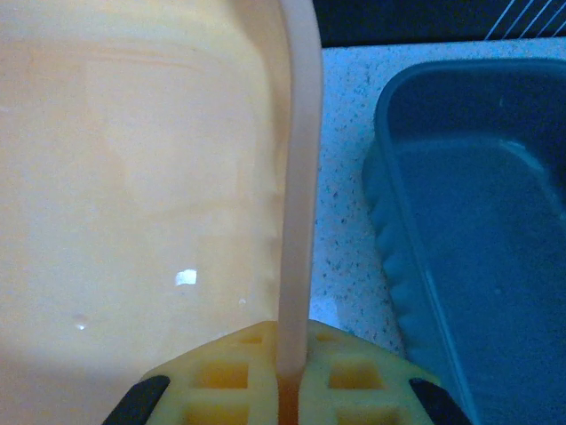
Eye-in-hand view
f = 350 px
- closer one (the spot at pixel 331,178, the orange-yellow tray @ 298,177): the orange-yellow tray @ 298,177
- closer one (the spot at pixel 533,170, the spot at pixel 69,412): the spot at pixel 69,412
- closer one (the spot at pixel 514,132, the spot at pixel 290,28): the spot at pixel 290,28
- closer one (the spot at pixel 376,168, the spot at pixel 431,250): the spot at pixel 376,168
